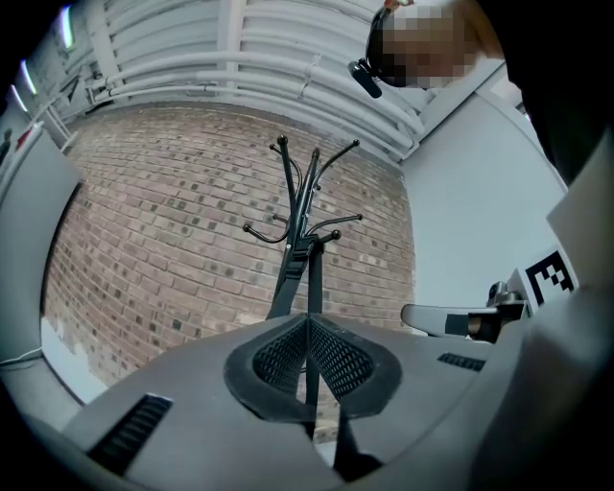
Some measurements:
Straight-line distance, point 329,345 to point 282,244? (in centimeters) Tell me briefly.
From point 329,345 to point 282,244 it is 62.1 cm.

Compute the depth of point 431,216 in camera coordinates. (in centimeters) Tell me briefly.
Point 431,216 lies at roughly 90.2 cm from the camera.

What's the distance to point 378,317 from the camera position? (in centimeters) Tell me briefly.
In this image, the depth of point 378,317 is roughly 71.7 cm.

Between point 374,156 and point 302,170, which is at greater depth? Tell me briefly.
Comparing how far point 374,156 and point 302,170 are from the camera, the farther is point 374,156.

